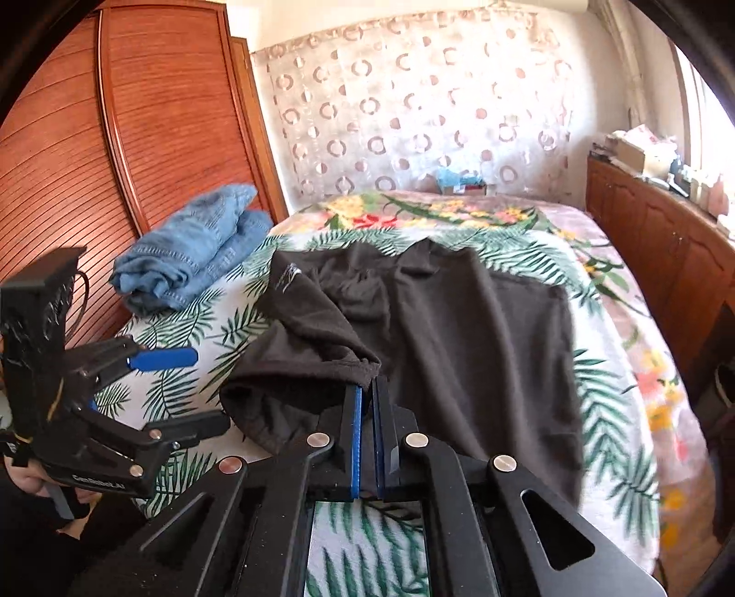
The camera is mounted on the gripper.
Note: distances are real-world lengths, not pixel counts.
Measured point to point, pixel (x=597, y=374) and pixel (x=482, y=117) are 1.777 meters apart.
Looking through the camera, pixel (x=482, y=117) is about 1.323 meters away.
Going straight from pixel (x=143, y=328) to pixel (x=357, y=283) covers 0.323 meters.
